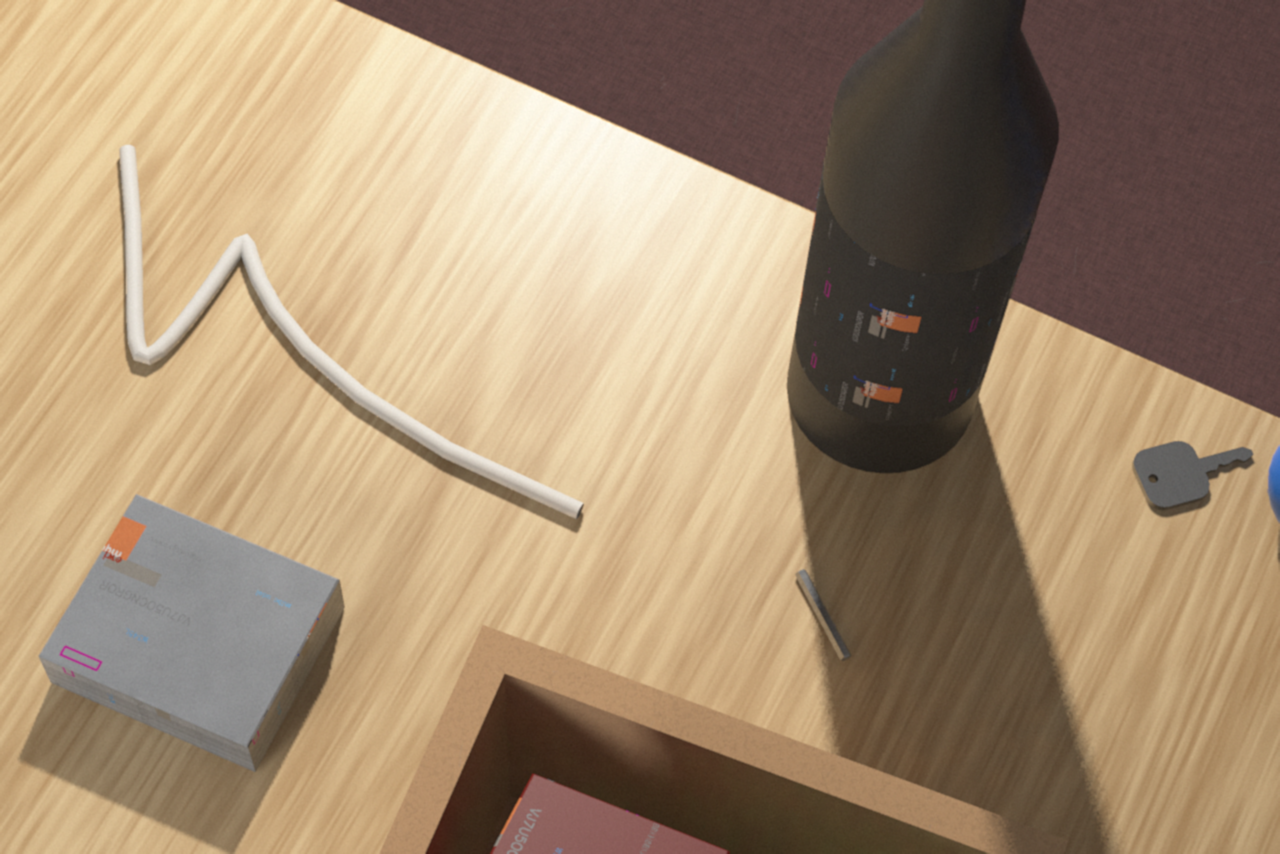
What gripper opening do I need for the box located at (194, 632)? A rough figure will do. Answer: 9 centimeters
